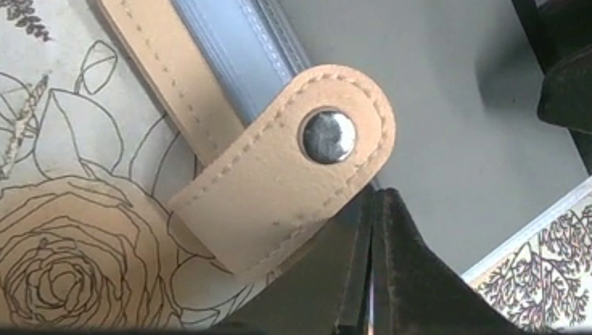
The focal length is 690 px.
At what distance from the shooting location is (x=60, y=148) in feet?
0.433

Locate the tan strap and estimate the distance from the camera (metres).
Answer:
(263, 190), 0.123 metres

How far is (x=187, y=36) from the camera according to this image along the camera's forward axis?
13.7 cm

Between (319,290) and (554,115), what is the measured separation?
0.248 ft

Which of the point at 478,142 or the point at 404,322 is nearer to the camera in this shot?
the point at 404,322

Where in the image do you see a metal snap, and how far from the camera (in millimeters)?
(327, 137), 119 millimeters

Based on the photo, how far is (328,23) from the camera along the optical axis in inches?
5.78

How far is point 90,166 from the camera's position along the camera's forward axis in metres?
0.134

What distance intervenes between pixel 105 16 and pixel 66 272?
0.157 feet

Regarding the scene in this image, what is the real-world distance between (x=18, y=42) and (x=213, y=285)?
0.058 metres

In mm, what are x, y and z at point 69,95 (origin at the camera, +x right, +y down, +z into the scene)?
(-41, -13, 133)

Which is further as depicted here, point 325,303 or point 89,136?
point 89,136

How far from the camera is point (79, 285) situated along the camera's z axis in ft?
0.436

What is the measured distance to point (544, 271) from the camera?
184 mm

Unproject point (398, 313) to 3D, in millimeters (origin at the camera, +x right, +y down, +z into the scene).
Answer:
(12, 17, 82)

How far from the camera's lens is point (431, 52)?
156 millimetres

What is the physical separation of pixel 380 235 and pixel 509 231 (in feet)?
0.227

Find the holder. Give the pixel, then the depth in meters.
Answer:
[148, 29], 0.135 meters

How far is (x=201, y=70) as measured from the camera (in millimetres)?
138

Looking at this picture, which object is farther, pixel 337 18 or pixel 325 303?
pixel 337 18
